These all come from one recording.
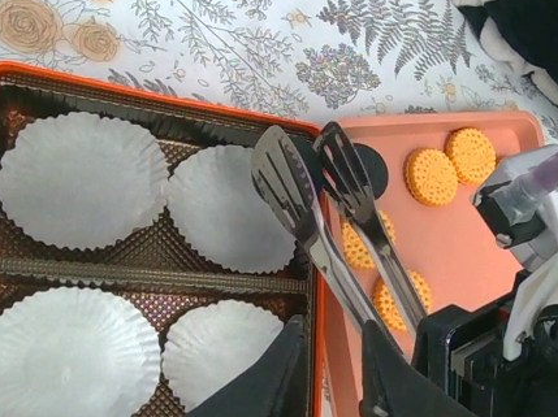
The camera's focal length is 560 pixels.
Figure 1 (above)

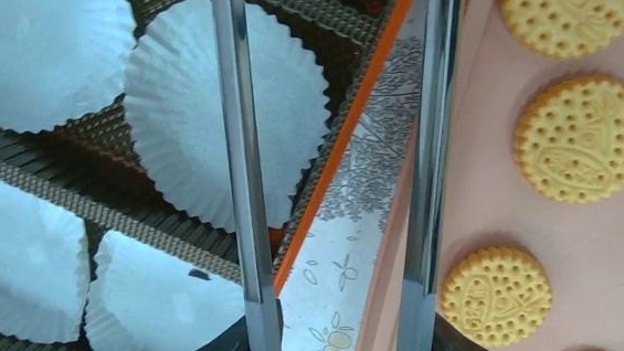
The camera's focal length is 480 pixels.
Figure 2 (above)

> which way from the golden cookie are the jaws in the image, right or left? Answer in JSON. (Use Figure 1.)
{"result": "left"}
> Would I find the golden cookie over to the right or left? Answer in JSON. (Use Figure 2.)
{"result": "right"}
